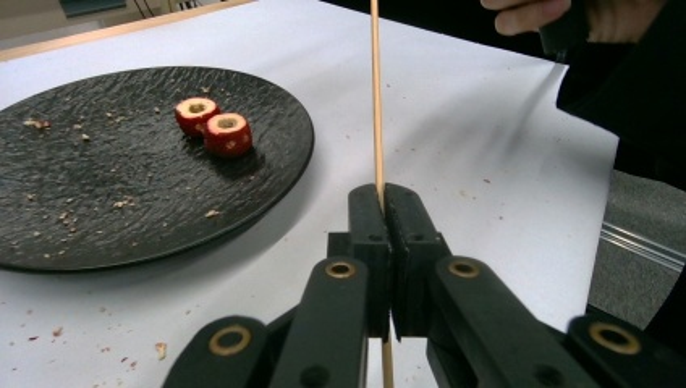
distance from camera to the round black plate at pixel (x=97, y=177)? 20.9 centimeters.
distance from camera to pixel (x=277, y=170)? 21.2 centimeters.
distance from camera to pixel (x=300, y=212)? 21.2 centimeters.
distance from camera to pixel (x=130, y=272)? 17.4 centimeters.
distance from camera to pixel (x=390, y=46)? 42.7 centimeters.
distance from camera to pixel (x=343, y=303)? 6.2 centimeters.
